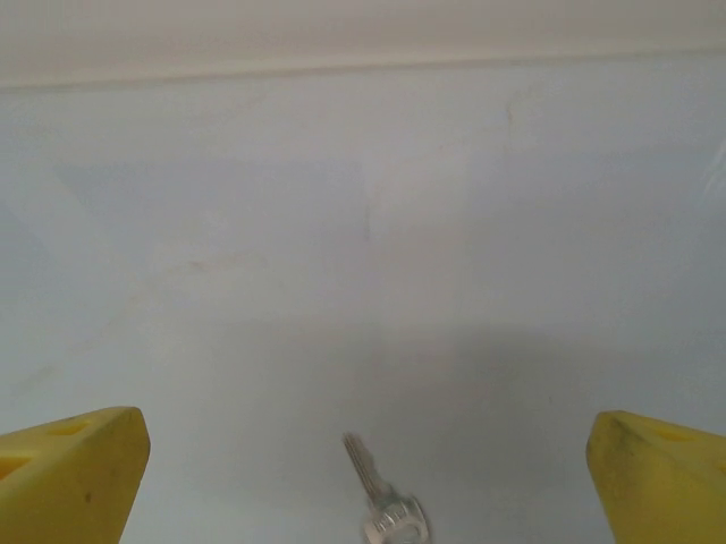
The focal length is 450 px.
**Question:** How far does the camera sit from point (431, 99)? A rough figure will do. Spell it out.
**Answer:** Thirty-seven centimetres.

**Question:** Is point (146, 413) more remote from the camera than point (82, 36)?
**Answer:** No.

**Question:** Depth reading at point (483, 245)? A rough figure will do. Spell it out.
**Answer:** Twenty-six centimetres.

